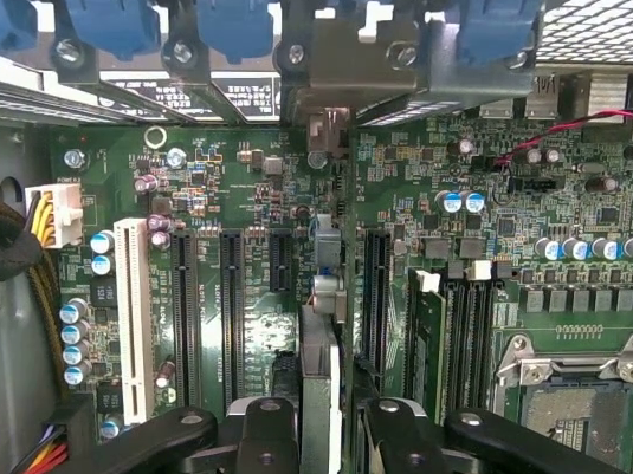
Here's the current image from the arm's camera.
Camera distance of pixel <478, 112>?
That's 182 mm.

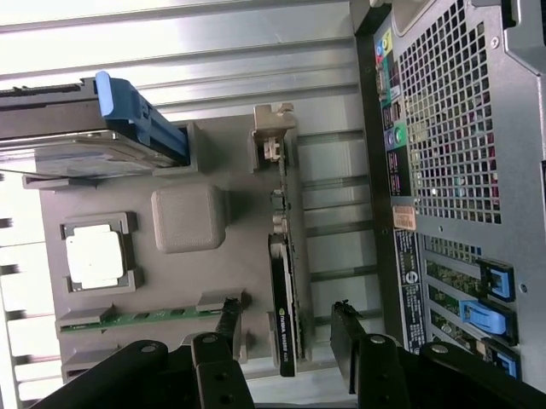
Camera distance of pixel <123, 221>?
That's 268 mm.

